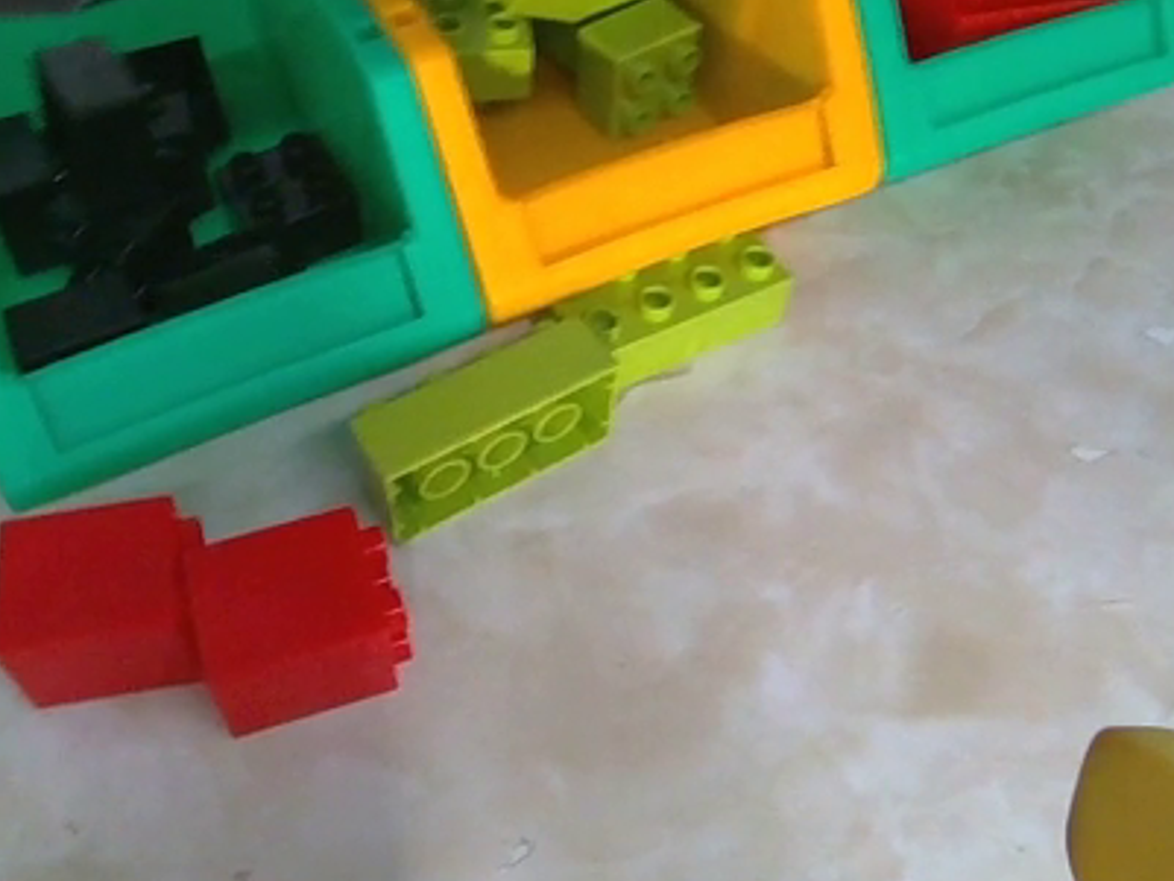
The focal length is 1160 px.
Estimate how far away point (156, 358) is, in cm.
26.5
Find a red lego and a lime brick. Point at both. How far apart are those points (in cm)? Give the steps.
Red lego: at (297, 613), depth ≈ 23.8 cm
Lime brick: at (505, 417), depth ≈ 26.8 cm
Offset in the image plane ≈ 5.8 cm
Depth offset = 26.8 − 23.8 = 3.0 cm
Total distance = √(offset in the image plane² + depth offset²) = √(5.8² + 3.0²) = 6.5 cm
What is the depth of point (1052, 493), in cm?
29.1
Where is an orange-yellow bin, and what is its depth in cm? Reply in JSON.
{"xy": [572, 206], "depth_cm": 28.9}
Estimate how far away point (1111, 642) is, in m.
0.27
